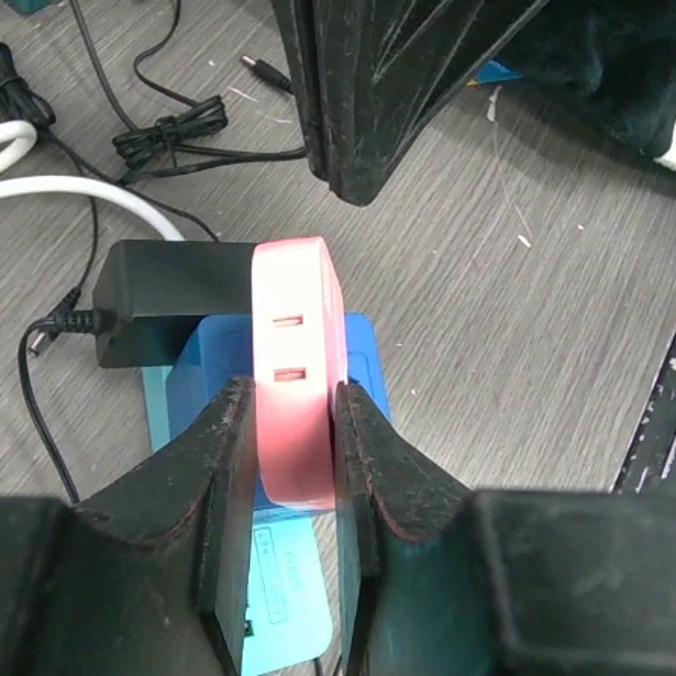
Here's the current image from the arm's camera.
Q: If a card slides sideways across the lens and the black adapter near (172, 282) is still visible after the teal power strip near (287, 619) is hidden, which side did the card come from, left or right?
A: right
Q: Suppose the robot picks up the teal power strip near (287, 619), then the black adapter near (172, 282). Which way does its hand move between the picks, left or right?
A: left
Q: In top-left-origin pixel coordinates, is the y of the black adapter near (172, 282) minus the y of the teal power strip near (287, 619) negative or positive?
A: negative
